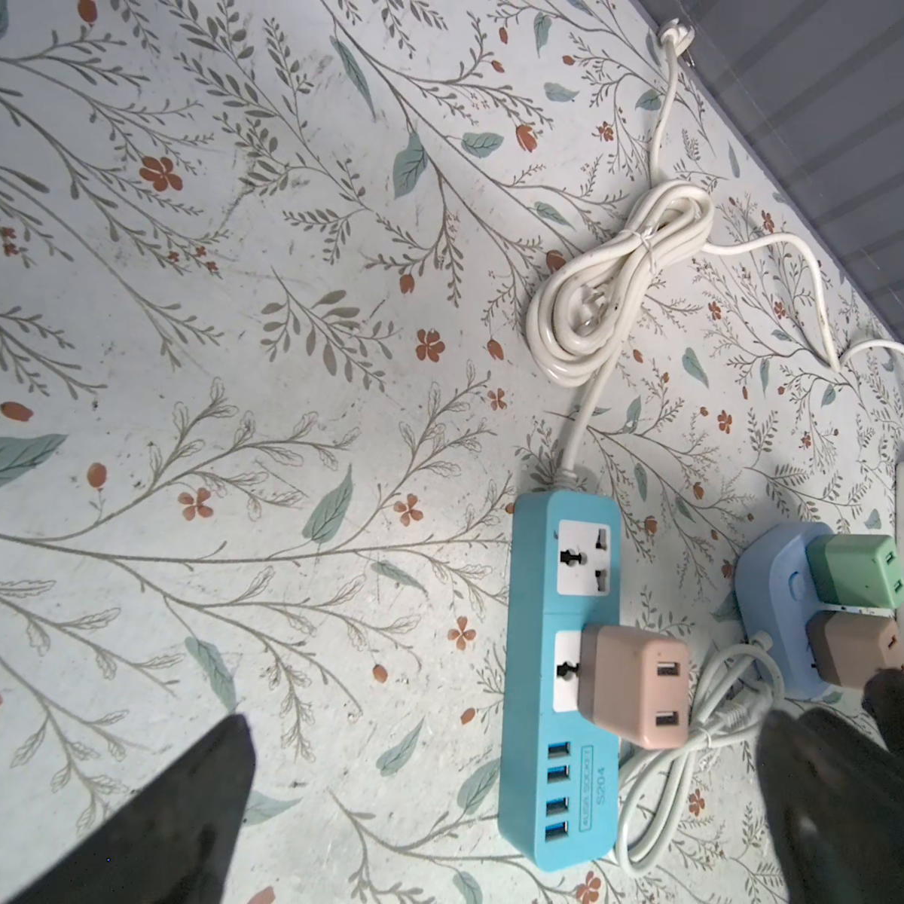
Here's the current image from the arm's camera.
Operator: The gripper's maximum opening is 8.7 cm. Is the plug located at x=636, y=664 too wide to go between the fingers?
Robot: No.
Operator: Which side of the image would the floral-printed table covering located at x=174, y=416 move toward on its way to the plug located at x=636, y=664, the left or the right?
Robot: right
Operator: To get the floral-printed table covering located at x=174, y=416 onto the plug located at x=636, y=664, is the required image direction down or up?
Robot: down
